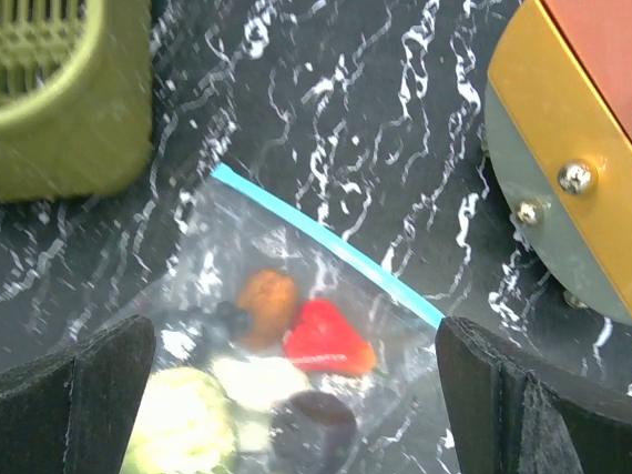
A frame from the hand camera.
- distance from fingertips to the food at (325,348)?
- 0.264 m in a straight line.
